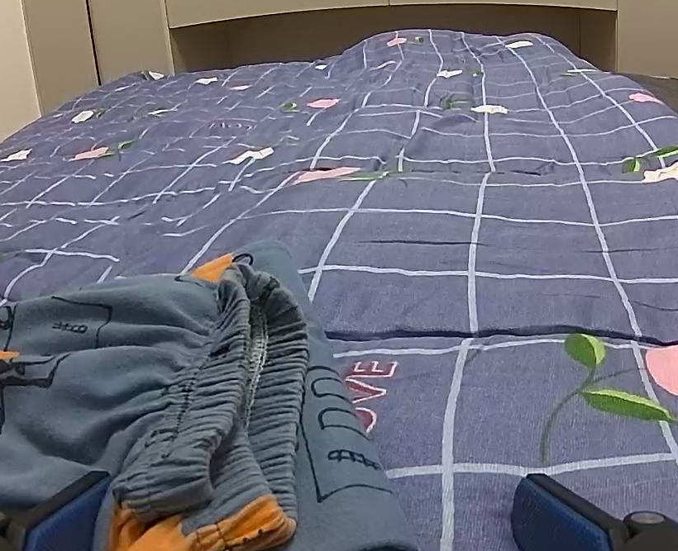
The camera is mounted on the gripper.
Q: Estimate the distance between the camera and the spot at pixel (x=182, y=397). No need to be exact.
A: The spot at pixel (x=182, y=397) sits about 16cm away.
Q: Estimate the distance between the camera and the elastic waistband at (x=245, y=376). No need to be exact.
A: The elastic waistband at (x=245, y=376) sits about 17cm away.
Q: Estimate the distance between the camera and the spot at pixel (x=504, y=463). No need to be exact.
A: The spot at pixel (x=504, y=463) sits about 15cm away.
